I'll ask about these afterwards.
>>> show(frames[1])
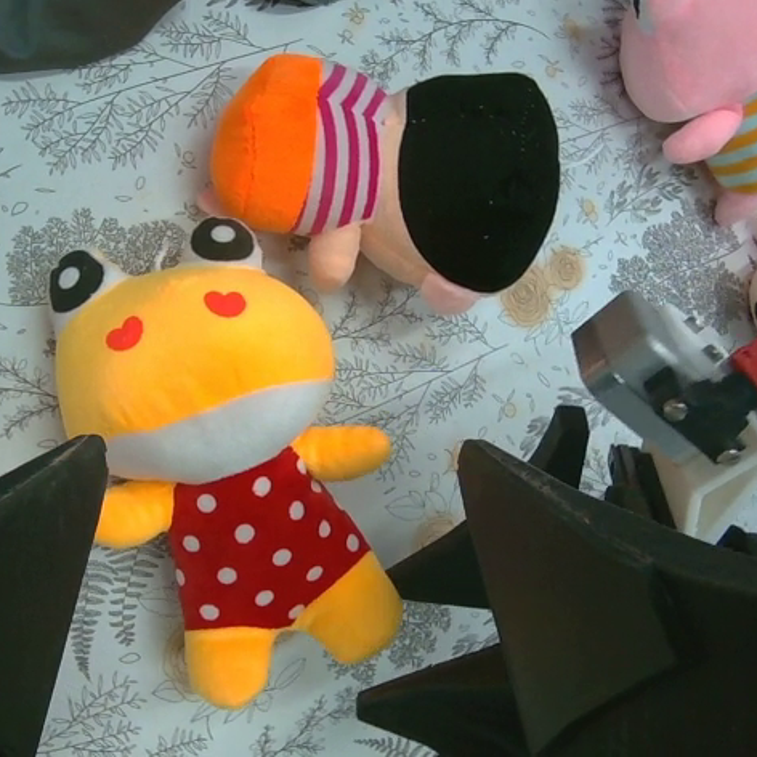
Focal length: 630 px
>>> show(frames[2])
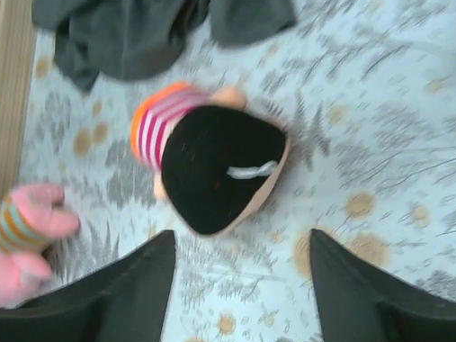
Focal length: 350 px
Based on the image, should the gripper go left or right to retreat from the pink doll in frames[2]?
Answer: Right
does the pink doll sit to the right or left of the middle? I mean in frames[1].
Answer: Right
